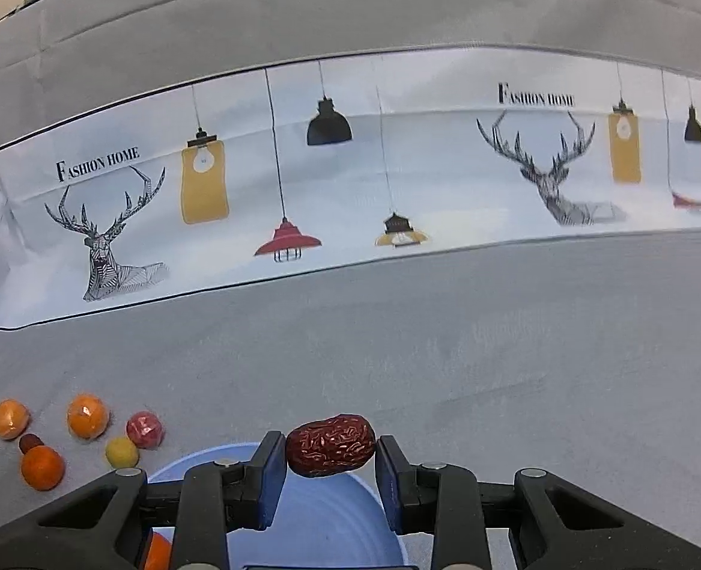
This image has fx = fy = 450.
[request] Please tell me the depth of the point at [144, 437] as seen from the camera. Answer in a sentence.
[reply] That's 12.1in.
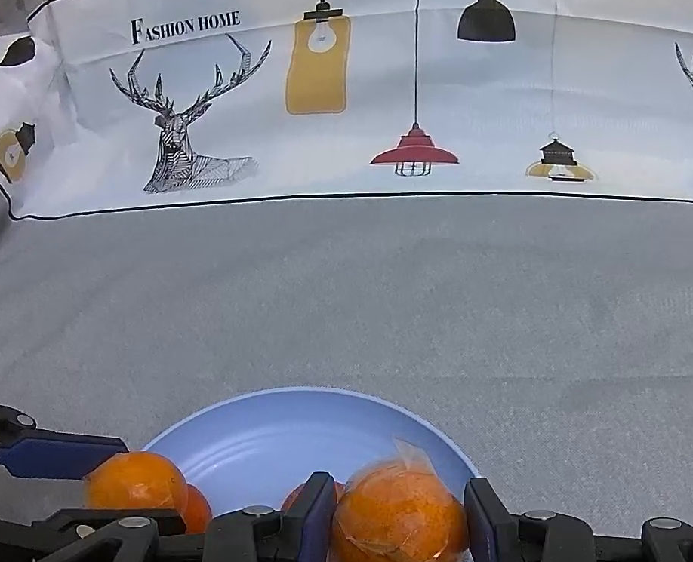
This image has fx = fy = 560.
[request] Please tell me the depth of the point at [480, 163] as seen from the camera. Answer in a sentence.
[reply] That's 20.0in.
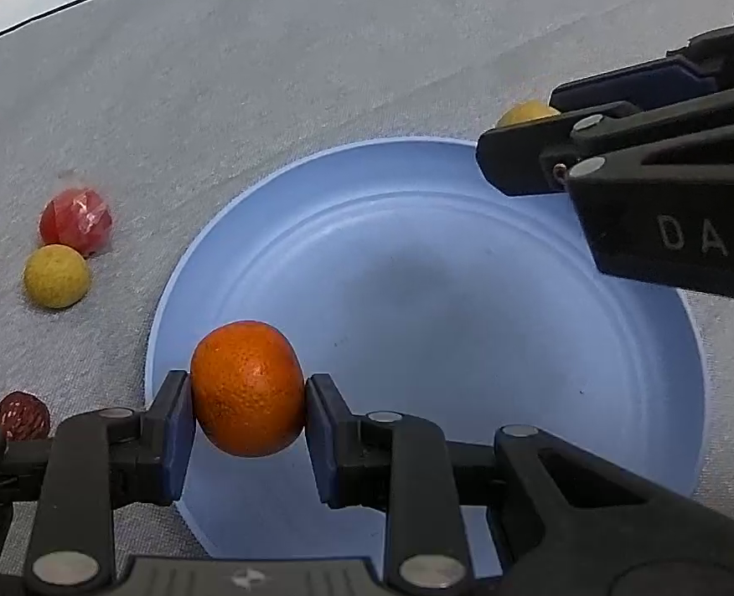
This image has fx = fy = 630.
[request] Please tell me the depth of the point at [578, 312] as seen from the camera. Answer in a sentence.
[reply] That's 9.5in.
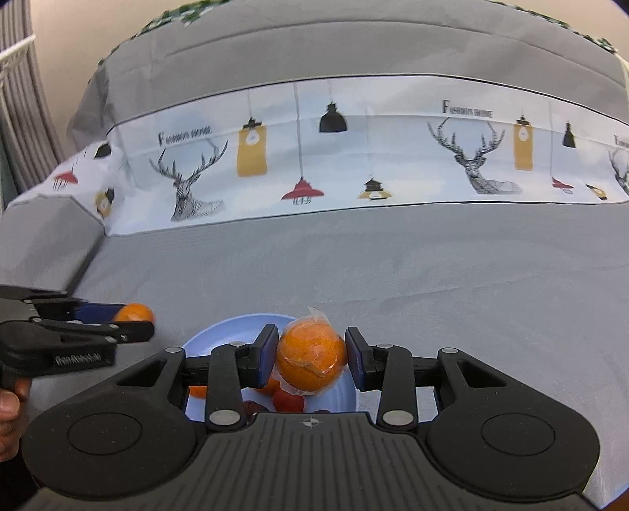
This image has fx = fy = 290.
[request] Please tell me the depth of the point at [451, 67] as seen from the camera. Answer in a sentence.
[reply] That's 18.1in.
